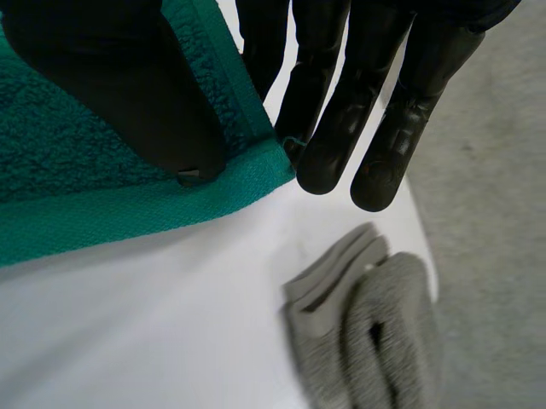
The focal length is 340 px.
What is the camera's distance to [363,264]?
322 mm

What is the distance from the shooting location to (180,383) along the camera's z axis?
0.608 feet

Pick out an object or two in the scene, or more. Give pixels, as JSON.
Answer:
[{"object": "towel", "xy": [69, 170]}]

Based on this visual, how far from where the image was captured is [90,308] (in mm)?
159

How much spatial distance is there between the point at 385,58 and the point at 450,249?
58.2 cm

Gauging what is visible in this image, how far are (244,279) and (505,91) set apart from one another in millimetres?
499

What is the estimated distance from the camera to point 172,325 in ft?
0.621

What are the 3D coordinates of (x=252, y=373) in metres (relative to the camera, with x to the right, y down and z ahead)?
(-0.012, 0.116, 0.225)

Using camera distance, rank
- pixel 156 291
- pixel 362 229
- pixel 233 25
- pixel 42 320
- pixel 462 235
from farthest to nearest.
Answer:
pixel 462 235 → pixel 362 229 → pixel 233 25 → pixel 156 291 → pixel 42 320

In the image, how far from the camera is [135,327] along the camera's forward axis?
0.568 ft

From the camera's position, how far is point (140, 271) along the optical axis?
18.2cm

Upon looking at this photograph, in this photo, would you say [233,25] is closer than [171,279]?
No

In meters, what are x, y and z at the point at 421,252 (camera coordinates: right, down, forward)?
(0.265, 0.089, 0.584)

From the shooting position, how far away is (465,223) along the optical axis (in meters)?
0.578

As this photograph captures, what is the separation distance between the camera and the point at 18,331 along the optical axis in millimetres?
137

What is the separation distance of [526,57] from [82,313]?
0.606 m

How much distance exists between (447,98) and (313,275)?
0.430 meters

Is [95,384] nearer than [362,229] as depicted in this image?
Yes
